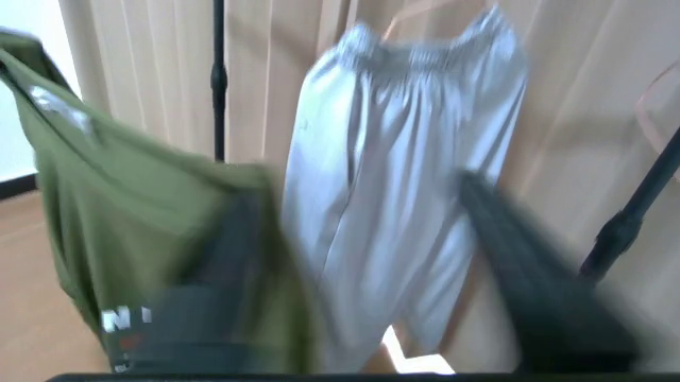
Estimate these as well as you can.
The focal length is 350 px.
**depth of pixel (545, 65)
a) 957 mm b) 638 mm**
b)

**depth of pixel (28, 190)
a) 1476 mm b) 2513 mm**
a)

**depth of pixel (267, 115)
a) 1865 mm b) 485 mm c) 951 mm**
c)

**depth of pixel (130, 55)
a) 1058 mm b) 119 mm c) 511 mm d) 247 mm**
a)

